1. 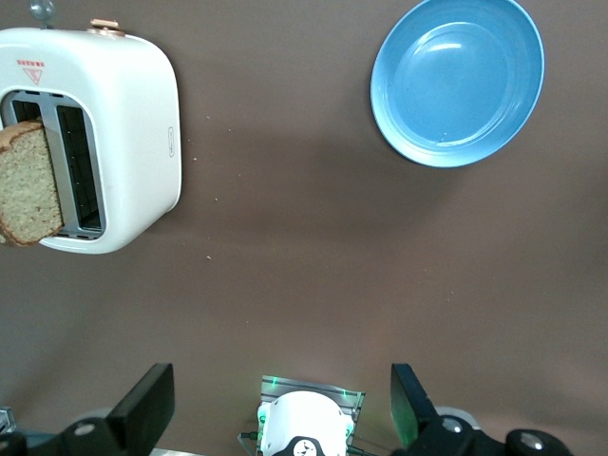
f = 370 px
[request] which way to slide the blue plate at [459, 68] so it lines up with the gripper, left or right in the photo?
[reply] left
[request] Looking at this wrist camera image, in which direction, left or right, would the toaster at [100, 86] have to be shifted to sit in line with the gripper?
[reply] right
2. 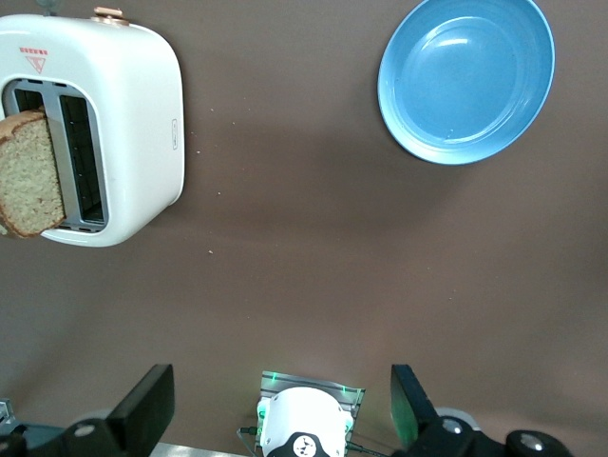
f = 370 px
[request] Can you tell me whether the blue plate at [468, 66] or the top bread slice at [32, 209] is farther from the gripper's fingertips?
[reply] the blue plate
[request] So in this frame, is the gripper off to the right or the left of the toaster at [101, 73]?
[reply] right
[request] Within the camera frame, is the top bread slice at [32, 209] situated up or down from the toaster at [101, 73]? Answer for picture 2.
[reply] down
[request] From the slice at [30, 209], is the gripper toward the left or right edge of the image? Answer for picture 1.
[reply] right
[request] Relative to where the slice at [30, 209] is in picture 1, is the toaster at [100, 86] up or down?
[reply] up
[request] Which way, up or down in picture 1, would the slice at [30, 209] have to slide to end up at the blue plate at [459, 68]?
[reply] up
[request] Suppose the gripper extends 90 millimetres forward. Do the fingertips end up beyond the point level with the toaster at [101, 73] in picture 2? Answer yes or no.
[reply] no
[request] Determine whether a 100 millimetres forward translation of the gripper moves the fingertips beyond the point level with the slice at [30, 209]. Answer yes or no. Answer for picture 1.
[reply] no
